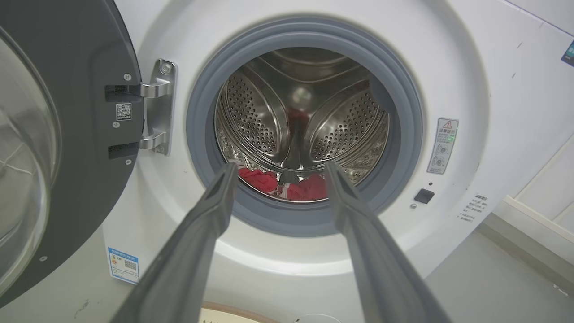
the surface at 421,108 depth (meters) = 0.29
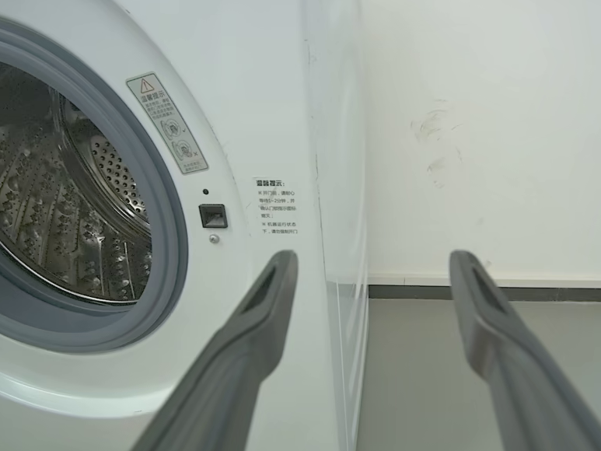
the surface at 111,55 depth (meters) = 0.33
